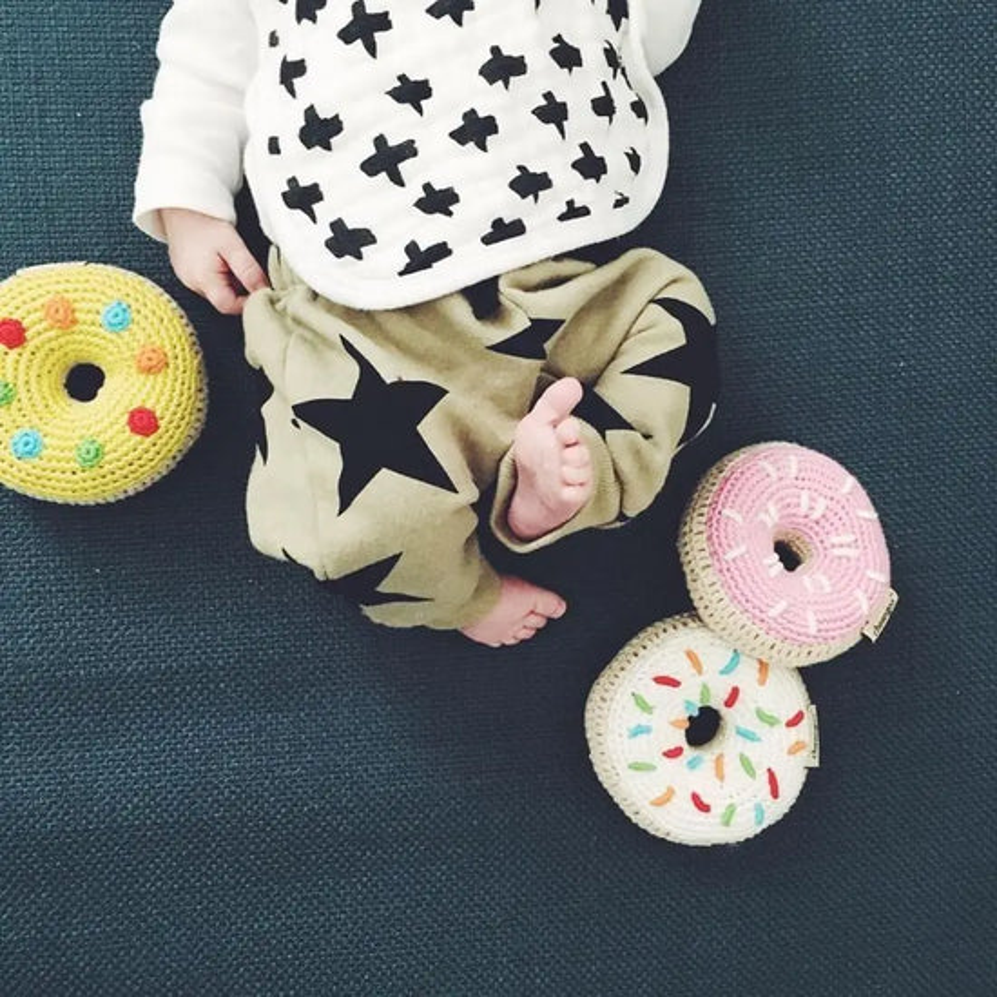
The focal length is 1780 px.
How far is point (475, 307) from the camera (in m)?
0.758
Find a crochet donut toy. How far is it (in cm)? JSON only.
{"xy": [698, 735], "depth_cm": 86.1}
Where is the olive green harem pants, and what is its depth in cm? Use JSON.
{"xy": [455, 421], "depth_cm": 75.4}
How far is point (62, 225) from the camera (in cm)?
84.9
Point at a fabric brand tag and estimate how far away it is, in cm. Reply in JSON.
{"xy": [814, 740], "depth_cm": 84.0}
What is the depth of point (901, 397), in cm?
87.1
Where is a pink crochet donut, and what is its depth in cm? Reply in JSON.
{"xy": [785, 553], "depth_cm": 85.1}
